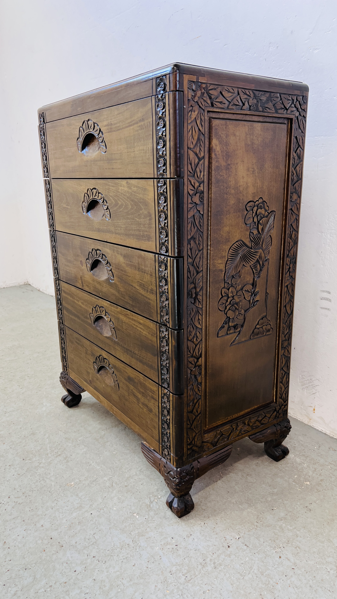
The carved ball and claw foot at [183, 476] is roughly 0.2 m across.
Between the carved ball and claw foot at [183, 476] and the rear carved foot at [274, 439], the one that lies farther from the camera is the rear carved foot.
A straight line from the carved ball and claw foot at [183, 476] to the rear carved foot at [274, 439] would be 0.4 m long.
